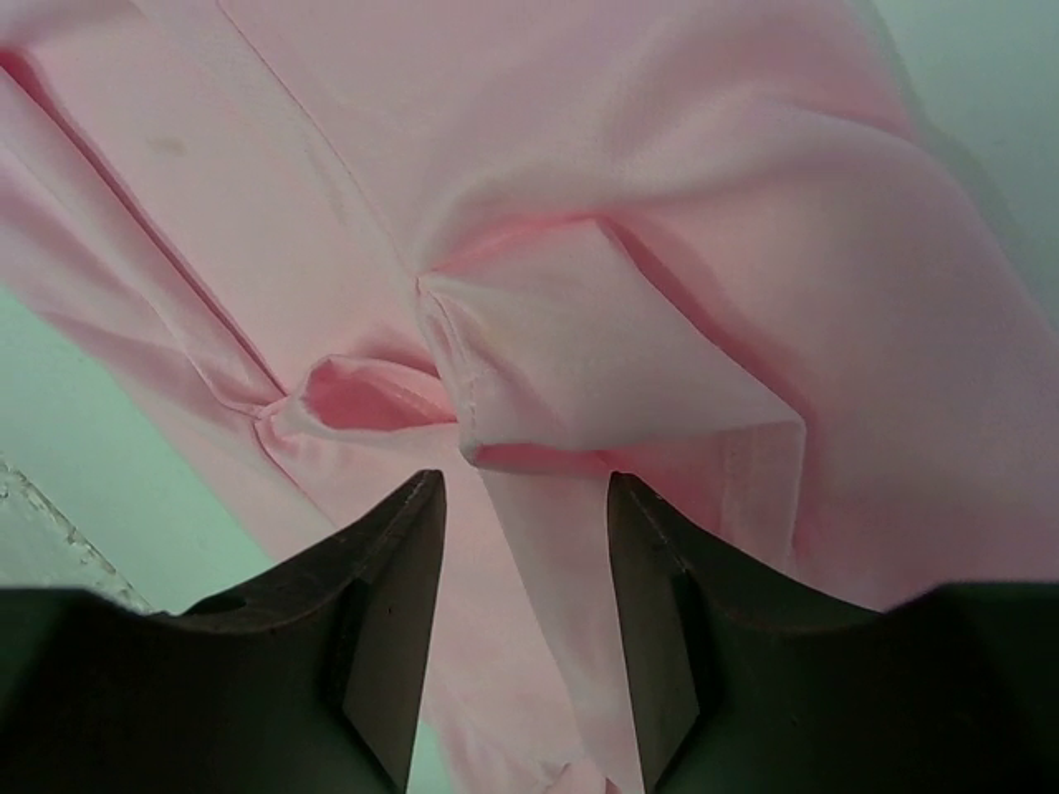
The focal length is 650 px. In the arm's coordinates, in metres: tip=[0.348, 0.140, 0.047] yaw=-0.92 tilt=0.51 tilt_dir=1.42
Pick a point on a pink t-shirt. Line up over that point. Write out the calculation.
Pink t-shirt: pixel (613, 364)
Going straight down, the gripper lands at: (538, 463)
Error right in the picture ≈ 0.015 m
Error up in the picture ≈ 0.025 m
Picture right, in the arm's axes = (cos(yaw), sin(yaw)) = (cos(-0.92), sin(-0.92)) = (0.606, -0.796)
Picture up, in the arm's axes = (-sin(yaw), cos(yaw)) = (0.796, 0.606)
Move = error right × picture right + error up × picture up = 0.015 × (0.606, -0.796) + 0.025 × (0.796, 0.606) = (0.029, 0.003) m
Goal = tip + move = (0.348, 0.140) + (0.029, 0.003) = (0.377, 0.143) m
Length of the move = √(0.029² + 0.003²) = 0.029 m
Lined up already (within 0.02 m)? 0.029 ≥ 0.02, so no
